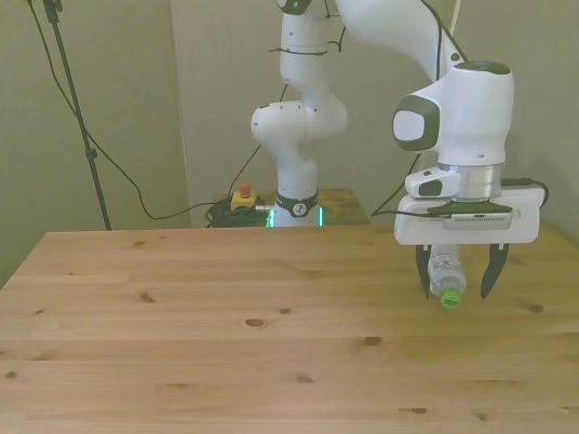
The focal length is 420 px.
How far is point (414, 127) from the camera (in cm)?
62.6
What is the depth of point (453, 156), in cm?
59.0
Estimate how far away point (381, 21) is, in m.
0.688
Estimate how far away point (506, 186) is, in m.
0.610
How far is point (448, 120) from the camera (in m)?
0.581
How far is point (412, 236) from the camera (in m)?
0.654
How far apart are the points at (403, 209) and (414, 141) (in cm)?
10.3
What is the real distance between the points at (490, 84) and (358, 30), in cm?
27.2
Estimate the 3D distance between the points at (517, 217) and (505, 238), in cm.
3.3
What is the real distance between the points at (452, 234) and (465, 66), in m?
0.234
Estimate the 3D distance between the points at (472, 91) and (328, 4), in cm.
41.0
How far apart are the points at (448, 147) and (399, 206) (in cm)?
10.8
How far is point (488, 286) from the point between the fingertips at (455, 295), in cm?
5.0
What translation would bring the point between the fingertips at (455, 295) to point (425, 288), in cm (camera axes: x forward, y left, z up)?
-0.4, 5.2, 1.1
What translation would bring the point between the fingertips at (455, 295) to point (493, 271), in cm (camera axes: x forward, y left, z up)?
-3.9, -3.8, 4.0
